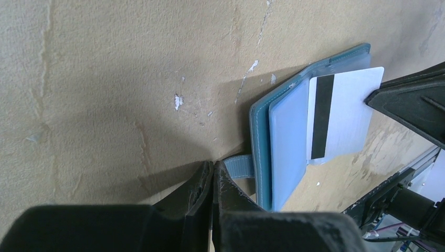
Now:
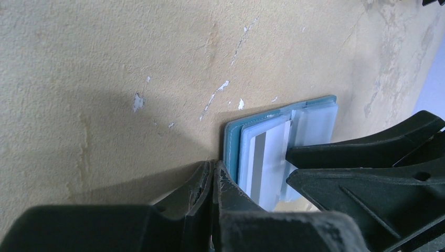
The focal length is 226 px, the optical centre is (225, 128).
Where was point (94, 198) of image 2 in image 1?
[159, 183]
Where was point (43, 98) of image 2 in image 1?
[106, 117]
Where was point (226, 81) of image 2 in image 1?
[256, 61]
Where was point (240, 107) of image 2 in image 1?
[272, 82]
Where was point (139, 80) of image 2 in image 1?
[175, 82]
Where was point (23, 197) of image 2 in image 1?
[111, 190]
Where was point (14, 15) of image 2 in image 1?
[72, 57]
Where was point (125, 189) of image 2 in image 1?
[181, 173]
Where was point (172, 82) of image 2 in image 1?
[204, 75]
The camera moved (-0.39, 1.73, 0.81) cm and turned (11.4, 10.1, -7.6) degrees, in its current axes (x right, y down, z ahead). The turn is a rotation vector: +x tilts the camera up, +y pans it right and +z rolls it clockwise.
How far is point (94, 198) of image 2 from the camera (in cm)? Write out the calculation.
In image 1: (159, 183)
Lens distortion: small
Corrected for the turn = (159, 183) rotated by (-11.4, -10.1, 7.6) degrees = (95, 226)
Parallax in y = 226 - 198 = 28 px
Pixels from centre = 226 - 128 = 98 px
Depth = (focal length * move down - pixels from centre * move ahead) / parallax = (226 * 1.73 - 98 * 0.81) / 28 = (390.98 - 79.38) / 28 = 311.6 / 28 = 11.1 cm
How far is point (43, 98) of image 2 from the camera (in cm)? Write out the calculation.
In image 1: (106, 117)
Lens distortion: small
Corrected for the turn = (106, 117) rotated by (-11.4, -10.1, 7.6) degrees = (49, 143)
Parallax in y = 143 - 98 = 45 px
Pixels from centre = 143 - 128 = 15 px
Depth = (focal length * move down - pixels from centre * move ahead) / parallax = (226 * 1.73 - 15 * 0.81) / 45 = (390.98 - 12.15) / 45 = 378.83 / 45 = 8.4 cm
